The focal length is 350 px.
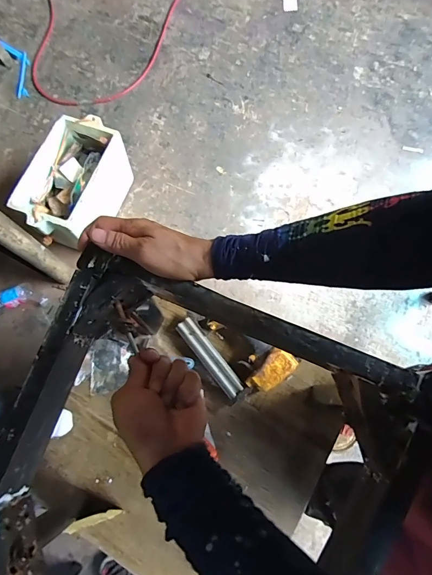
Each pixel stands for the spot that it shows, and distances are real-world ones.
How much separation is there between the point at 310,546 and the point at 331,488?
19.90 inches

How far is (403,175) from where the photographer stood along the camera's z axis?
1557 mm

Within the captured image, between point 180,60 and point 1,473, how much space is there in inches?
73.49

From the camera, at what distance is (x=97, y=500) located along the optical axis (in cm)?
70.2

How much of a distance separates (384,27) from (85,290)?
7.106 ft

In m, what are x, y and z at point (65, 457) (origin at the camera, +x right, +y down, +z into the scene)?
(-0.315, 0.353, 0.730)

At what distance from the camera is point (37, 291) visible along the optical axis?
1330 mm

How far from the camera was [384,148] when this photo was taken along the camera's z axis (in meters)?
1.590

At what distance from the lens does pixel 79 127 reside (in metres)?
1.252

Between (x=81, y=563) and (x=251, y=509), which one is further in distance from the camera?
(x=81, y=563)

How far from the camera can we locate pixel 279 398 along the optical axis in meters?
0.754

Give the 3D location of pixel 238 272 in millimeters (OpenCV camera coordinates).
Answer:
(25, -16, 385)

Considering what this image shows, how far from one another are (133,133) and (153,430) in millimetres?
1540

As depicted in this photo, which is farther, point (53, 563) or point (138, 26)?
point (138, 26)

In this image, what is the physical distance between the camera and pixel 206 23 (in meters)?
1.764

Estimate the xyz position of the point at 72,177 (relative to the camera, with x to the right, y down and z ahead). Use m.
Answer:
(-0.528, -0.403, 1.276)

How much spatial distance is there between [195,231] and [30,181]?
2.075 feet

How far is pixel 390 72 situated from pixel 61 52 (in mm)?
1625

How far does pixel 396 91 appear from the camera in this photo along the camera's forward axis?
1669mm

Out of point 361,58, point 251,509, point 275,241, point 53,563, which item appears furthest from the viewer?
point 361,58

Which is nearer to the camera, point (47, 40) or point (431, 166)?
point (431, 166)

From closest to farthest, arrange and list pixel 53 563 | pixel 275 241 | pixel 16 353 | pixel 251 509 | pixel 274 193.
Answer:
pixel 251 509
pixel 275 241
pixel 53 563
pixel 16 353
pixel 274 193

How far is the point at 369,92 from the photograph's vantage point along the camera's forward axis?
5.477 feet
